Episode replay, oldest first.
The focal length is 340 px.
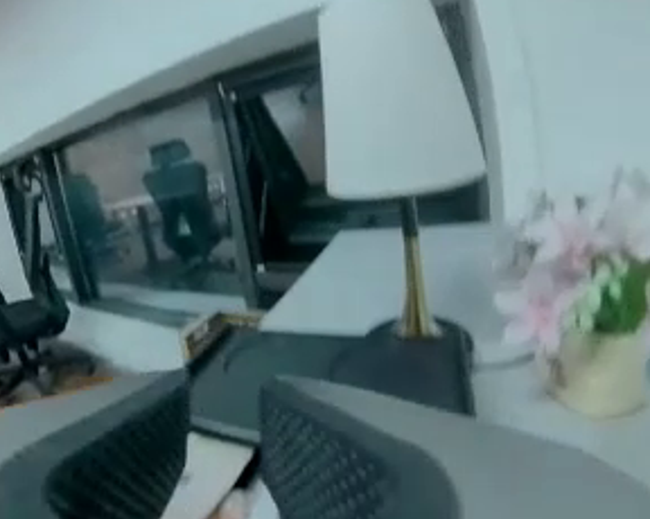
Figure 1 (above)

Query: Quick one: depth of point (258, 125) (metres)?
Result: 1.31 m.
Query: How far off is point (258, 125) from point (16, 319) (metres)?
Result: 1.42 m.
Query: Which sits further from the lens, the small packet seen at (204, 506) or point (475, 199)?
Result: Point (475, 199).
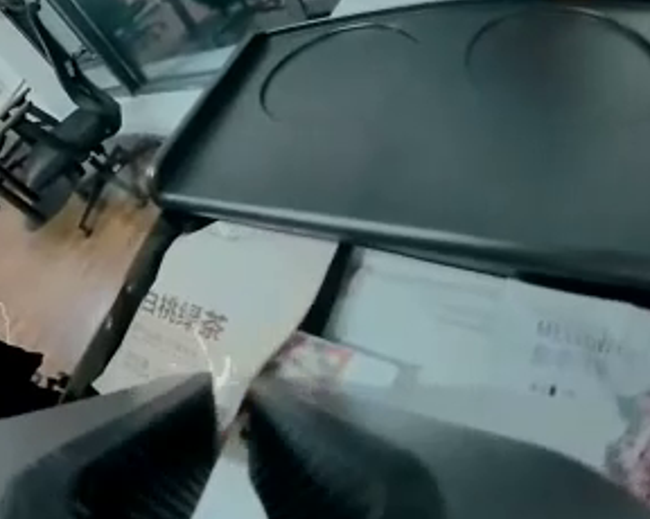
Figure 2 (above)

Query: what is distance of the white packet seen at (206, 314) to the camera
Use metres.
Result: 0.13 m.
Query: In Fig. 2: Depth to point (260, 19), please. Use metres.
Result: 1.19 m.
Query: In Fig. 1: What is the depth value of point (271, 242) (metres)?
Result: 1.53 m.
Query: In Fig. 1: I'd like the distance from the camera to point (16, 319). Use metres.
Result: 1.13 m.
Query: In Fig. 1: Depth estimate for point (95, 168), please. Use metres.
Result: 1.65 m.
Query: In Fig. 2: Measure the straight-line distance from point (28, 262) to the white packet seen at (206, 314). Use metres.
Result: 2.18 m.
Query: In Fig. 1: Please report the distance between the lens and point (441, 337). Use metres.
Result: 0.33 m.
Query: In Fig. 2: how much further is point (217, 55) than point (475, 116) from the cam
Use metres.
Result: 1.35 m.
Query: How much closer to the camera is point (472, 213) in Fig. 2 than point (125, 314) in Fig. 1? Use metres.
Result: 1.82 m.
